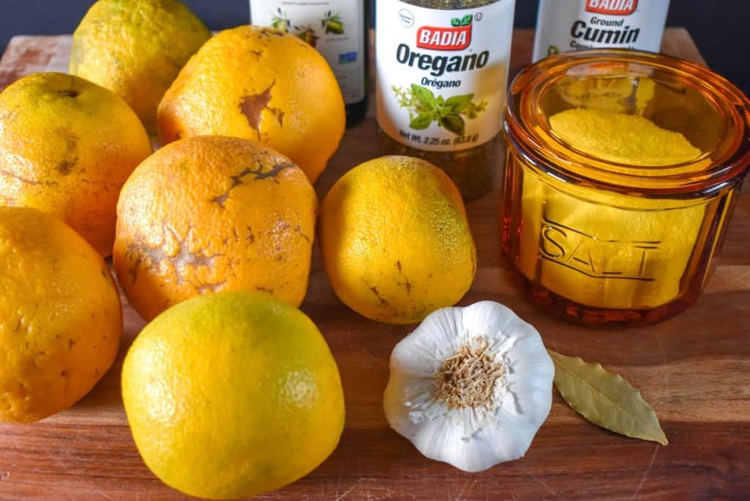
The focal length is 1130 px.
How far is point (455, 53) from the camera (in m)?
0.461
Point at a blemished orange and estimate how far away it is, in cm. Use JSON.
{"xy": [214, 224], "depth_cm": 39.5}
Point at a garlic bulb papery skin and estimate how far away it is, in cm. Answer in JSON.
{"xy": [470, 385], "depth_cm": 38.6}
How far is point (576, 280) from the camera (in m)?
0.434
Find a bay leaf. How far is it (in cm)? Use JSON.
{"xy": [606, 398], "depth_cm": 40.9}
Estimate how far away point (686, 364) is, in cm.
42.6
